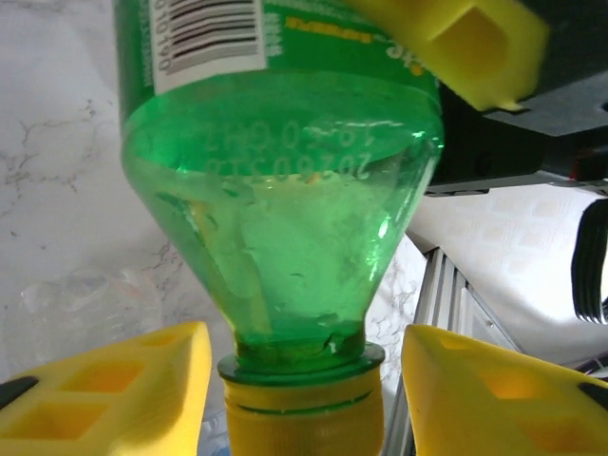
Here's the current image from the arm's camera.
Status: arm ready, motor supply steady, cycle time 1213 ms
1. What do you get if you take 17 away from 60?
It's 43.
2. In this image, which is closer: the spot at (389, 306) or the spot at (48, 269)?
the spot at (48, 269)
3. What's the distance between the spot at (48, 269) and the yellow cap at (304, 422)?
roughly 19.2 cm
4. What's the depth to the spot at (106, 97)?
roughly 28.5 cm
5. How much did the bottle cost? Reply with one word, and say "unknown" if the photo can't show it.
Unknown
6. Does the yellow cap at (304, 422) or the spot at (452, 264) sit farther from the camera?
the spot at (452, 264)
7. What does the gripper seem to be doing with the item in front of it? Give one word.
Grasping
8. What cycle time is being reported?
1213 ms
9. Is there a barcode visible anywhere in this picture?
Yes, there is.
